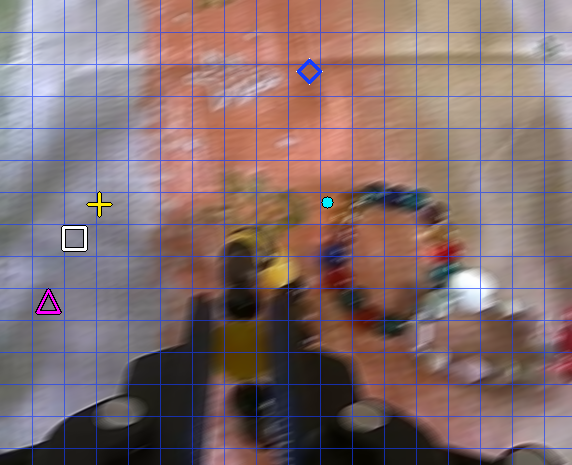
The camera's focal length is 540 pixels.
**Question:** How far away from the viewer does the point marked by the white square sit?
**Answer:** 19 cm

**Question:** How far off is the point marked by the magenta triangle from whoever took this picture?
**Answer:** 18 cm

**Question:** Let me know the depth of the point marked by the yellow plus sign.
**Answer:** 20 cm

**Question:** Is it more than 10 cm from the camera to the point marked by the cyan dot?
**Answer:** yes

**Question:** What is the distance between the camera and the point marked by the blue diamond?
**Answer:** 25 cm

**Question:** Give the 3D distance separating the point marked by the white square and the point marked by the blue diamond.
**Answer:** 14 cm

